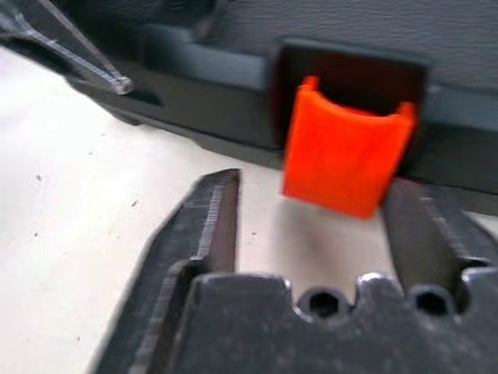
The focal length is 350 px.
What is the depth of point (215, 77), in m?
0.092
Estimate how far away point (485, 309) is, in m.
0.057
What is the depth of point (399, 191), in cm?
9.8
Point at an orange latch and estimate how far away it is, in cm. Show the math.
Pixel: (344, 155)
Edge pixels: (289, 134), (398, 163)
Span in pixels = √((398 − 289)² + (163 − 134)²) = 113 px
True span ≈ 2.9 cm
Depth = focal length × true span ÷ span in pixels = 350 × 2.9 ÷ 113 = 9.0 cm
